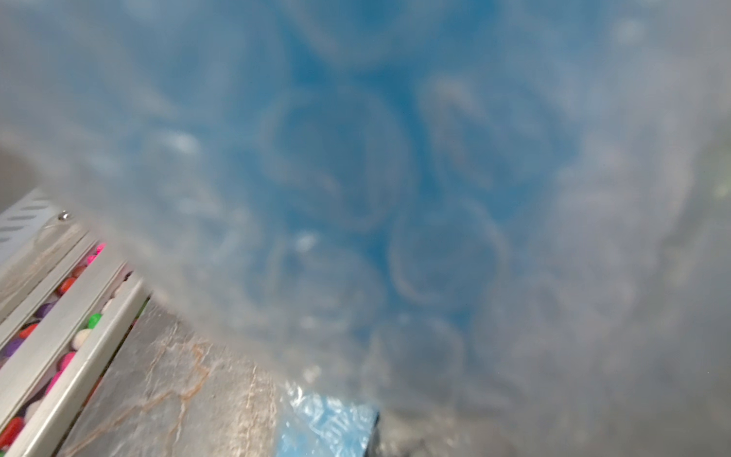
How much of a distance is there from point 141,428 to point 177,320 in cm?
5.0

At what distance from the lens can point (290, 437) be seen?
133 millimetres

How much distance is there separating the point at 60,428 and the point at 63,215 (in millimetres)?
163

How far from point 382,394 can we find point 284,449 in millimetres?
75

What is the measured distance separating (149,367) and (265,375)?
0.055 metres

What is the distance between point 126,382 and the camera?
0.161 metres

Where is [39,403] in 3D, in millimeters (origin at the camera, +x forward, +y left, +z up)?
(159, 138, -70)

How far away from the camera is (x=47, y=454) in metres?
0.142

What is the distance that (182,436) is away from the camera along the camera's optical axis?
14.0cm

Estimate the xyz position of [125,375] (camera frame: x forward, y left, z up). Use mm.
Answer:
(164, 108, -62)

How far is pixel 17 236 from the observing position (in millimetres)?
242

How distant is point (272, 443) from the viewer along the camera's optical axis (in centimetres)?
13.4

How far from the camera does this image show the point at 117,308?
19.4 cm

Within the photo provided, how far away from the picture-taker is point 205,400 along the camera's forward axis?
0.494 feet

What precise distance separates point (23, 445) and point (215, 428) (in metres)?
0.073

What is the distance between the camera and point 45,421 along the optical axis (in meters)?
0.152

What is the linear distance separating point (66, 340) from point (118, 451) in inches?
3.06

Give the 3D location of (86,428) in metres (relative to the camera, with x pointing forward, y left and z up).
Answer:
(0.148, 0.111, -0.075)
